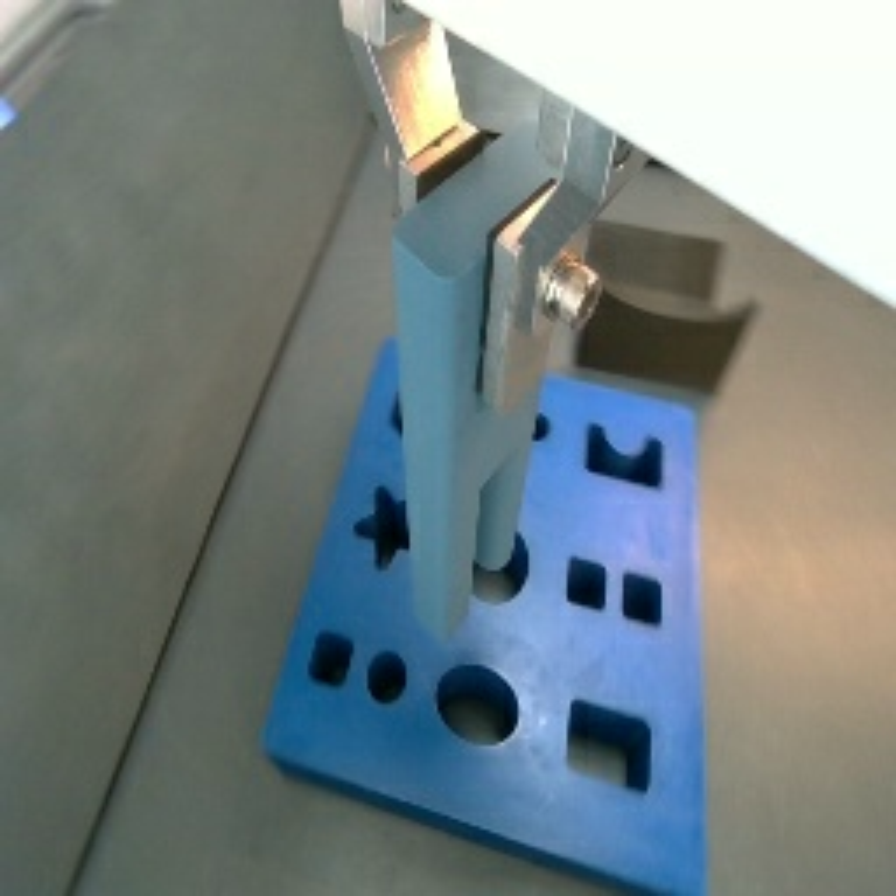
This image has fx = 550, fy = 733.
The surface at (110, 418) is 7.2 centimeters above the tabletop.
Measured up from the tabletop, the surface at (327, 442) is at 0.0 centimeters.
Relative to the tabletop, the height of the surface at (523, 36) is 31.3 centimeters.
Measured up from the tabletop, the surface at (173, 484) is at 3.3 centimeters.
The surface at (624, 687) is 5.0 centimeters above the tabletop.
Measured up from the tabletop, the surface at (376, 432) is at 5.0 centimeters.
